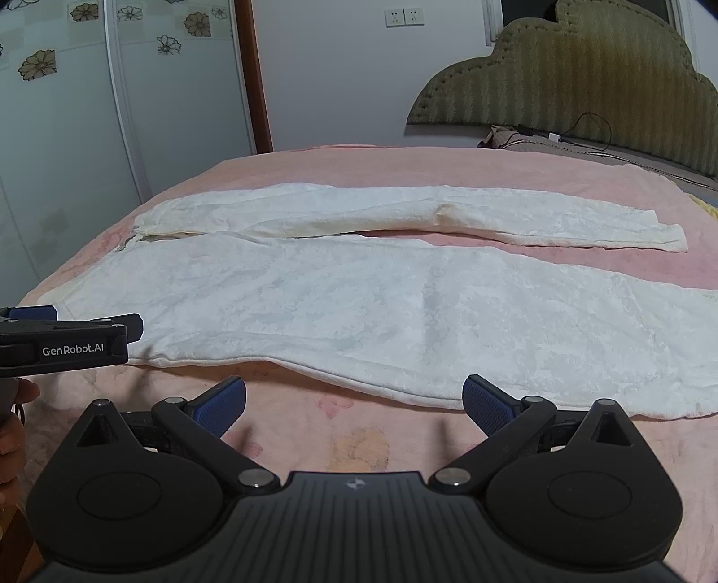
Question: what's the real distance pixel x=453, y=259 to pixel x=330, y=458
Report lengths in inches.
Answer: They're about 9.2 inches apart.

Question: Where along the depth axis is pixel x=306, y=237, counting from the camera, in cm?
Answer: Depth: 39.5 centimeters.

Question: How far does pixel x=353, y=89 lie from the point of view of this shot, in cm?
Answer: I'd estimate 152.6 centimeters.

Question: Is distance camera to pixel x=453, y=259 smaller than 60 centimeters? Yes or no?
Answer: yes

